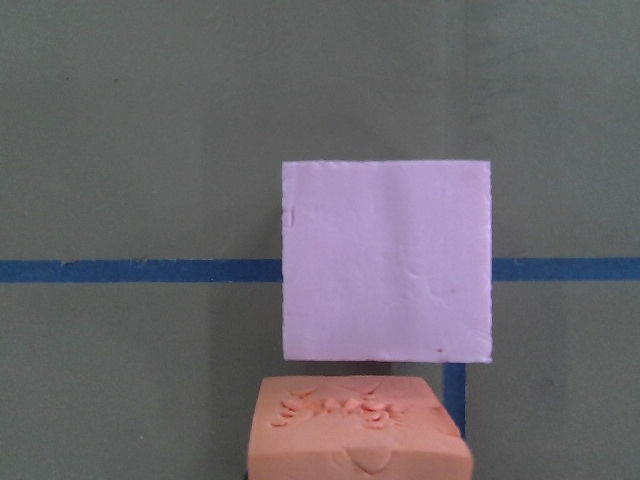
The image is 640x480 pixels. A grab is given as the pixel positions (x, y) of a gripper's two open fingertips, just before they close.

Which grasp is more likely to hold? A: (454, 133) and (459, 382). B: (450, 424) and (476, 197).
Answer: A

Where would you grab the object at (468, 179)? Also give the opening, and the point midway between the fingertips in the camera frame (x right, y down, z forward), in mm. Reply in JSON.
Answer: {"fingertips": [[257, 258], [492, 259]], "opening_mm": 84, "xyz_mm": [20, 6, 166]}

